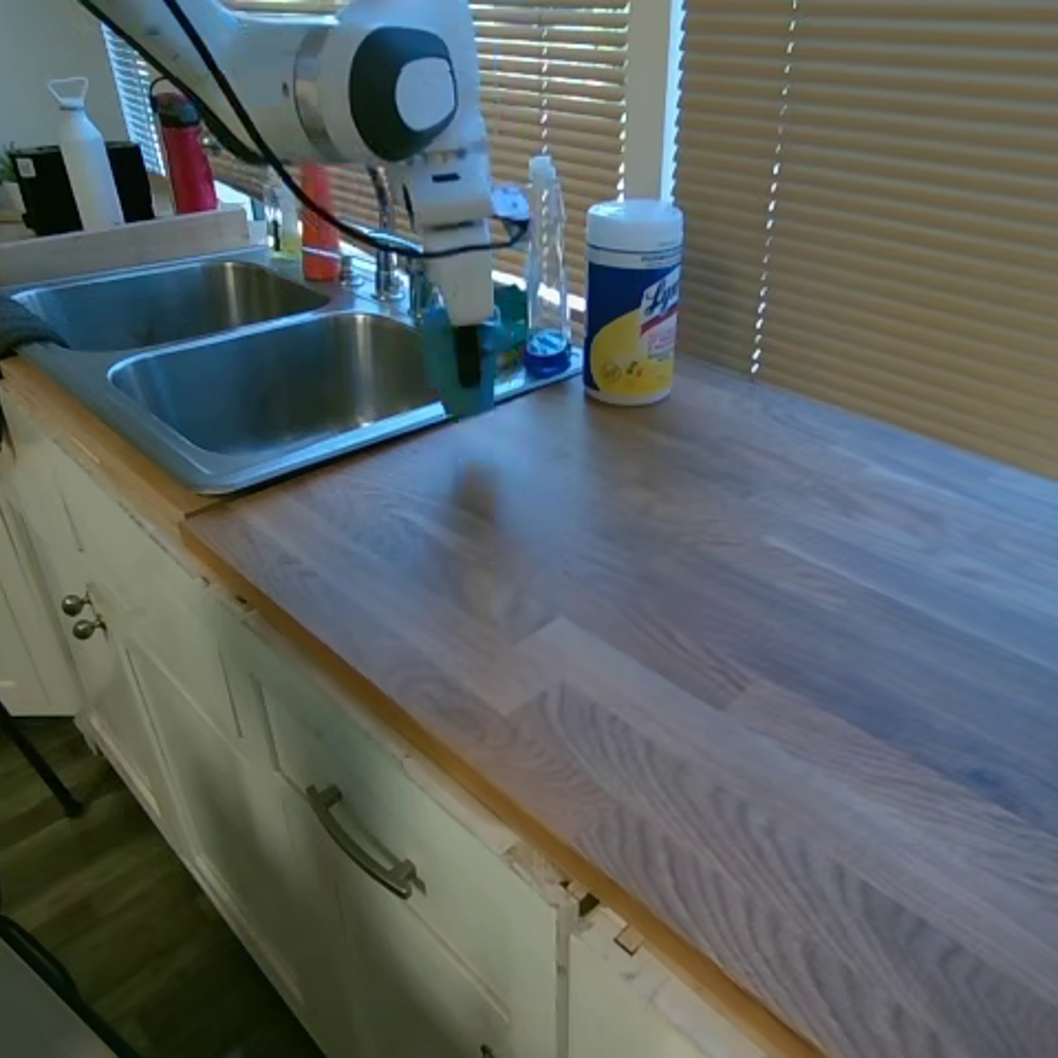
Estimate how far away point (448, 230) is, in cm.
67.3
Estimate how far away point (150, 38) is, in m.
0.55
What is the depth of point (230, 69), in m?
0.60
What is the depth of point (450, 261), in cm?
67.3
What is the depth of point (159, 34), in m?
0.55
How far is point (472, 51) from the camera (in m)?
0.66
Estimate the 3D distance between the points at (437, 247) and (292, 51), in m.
0.16
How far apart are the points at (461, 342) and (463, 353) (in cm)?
1.2
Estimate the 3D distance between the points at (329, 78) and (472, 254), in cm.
15.7
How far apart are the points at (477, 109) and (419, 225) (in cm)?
11.0
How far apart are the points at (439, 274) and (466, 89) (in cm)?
14.0
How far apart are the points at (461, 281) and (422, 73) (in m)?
0.15
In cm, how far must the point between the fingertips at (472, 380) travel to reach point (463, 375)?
1.6
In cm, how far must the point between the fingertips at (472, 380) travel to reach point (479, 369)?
1.9
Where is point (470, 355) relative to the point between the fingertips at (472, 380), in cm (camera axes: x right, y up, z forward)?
0.1, 1.8, -2.9
